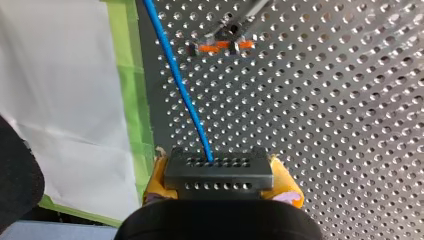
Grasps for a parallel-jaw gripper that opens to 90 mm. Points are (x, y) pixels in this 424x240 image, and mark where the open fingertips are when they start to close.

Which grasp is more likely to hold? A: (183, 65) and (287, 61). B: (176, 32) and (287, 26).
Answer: B

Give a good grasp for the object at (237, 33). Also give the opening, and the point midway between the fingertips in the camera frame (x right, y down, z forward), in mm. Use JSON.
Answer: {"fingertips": [[192, 39], [266, 20]], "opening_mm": 55, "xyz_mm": [10, -67, 206]}

